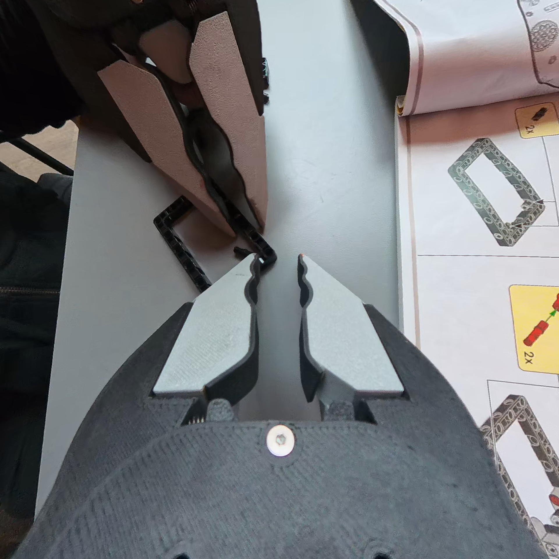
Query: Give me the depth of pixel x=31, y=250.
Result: Pixel x=31, y=250 sits about 283 mm away.
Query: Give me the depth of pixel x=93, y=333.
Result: Pixel x=93, y=333 sits about 176 mm away.
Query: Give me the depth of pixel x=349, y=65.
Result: Pixel x=349, y=65 sits about 184 mm away.
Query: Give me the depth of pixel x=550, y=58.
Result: Pixel x=550, y=58 sits about 117 mm away.
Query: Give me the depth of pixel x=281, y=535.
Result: Pixel x=281, y=535 sits about 38 mm away.
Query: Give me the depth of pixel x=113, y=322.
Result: Pixel x=113, y=322 sits about 175 mm away.
